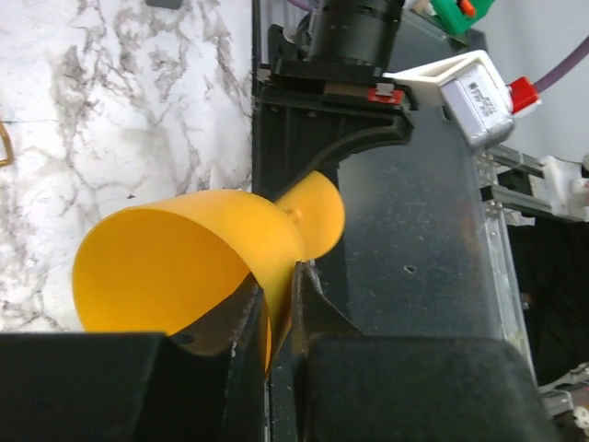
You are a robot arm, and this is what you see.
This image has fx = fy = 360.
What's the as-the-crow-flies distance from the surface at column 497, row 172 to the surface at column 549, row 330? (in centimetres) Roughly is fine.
40
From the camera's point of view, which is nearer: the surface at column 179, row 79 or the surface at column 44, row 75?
surface at column 44, row 75
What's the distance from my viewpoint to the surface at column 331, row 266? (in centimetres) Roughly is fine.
50
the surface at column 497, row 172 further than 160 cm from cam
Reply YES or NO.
NO
